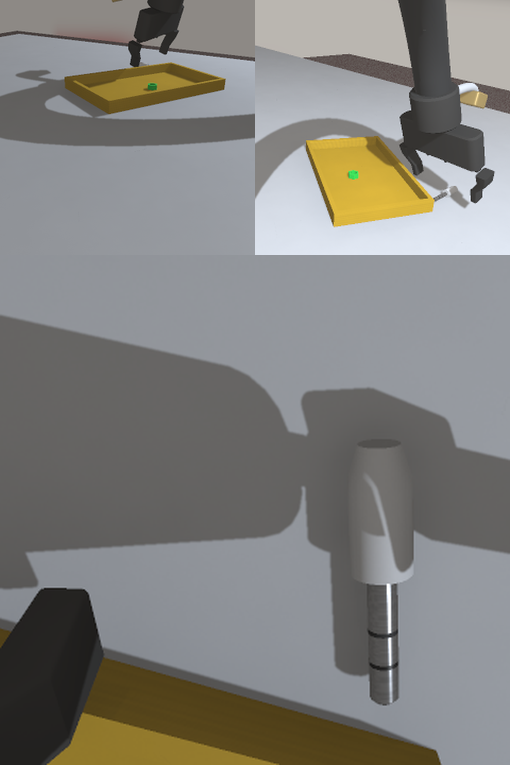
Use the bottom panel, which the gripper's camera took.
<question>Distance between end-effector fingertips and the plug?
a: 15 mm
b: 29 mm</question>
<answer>a</answer>
